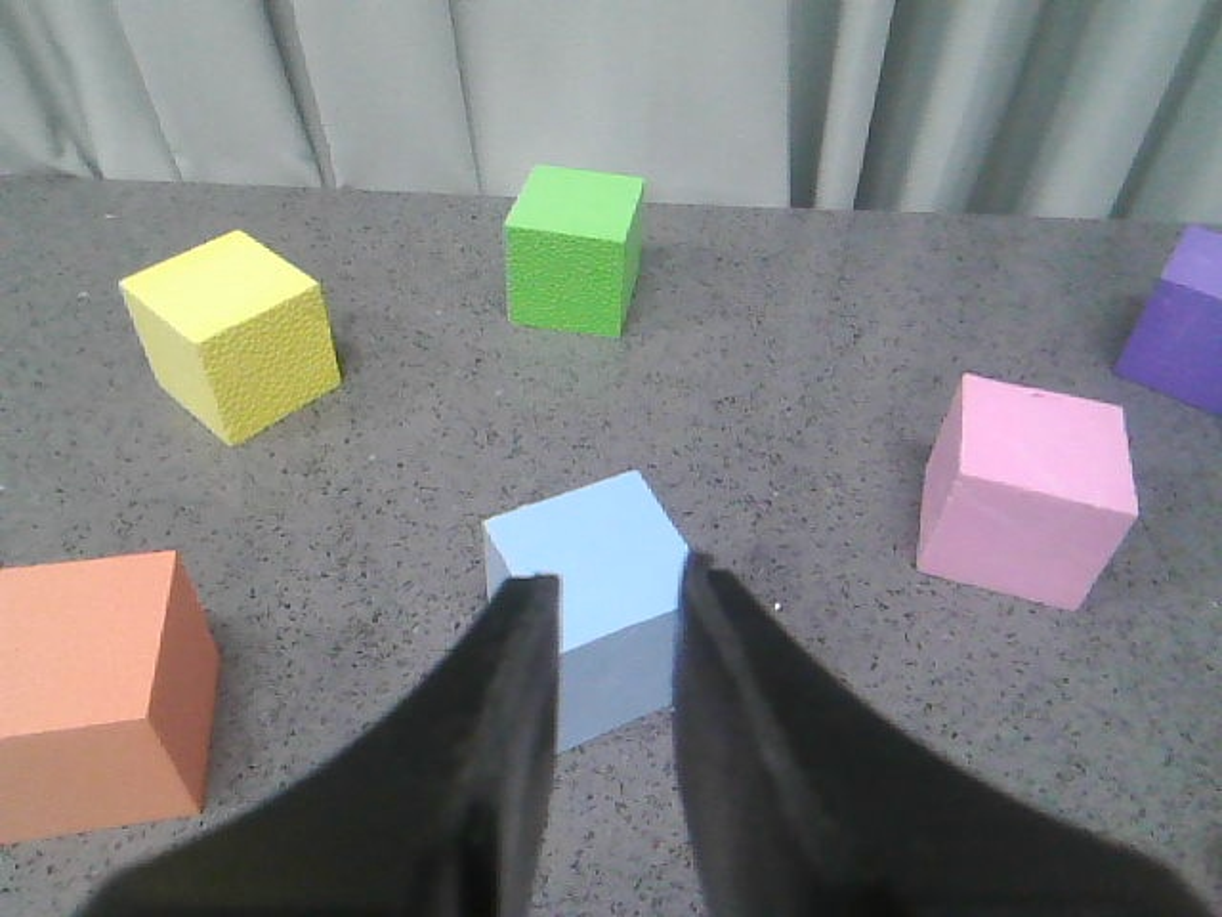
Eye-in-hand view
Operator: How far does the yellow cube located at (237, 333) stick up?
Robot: 6.1 centimeters
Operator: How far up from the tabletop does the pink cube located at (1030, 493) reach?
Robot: 6.0 centimeters
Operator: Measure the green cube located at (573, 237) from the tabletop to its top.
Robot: 6.1 centimeters
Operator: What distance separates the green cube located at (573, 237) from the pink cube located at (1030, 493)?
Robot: 23.3 centimeters
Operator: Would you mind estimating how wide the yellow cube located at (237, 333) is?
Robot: 9.0 centimeters
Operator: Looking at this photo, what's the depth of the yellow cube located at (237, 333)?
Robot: 39.5 centimeters
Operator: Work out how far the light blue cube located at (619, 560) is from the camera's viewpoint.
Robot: 31.0 centimeters
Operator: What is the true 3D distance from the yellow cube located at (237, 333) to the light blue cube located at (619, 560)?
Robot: 19.9 centimeters
